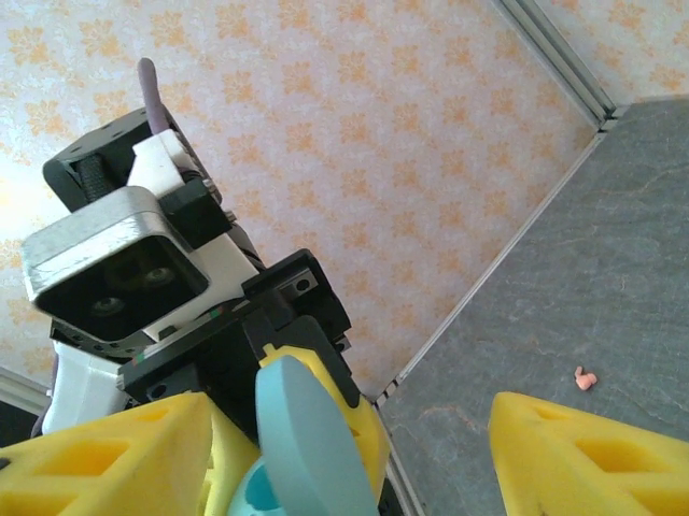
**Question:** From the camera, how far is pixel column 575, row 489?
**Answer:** 6.0 centimetres

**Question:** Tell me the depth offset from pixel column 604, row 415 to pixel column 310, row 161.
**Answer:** 25.4 centimetres

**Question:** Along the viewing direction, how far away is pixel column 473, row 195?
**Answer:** 80.3 centimetres

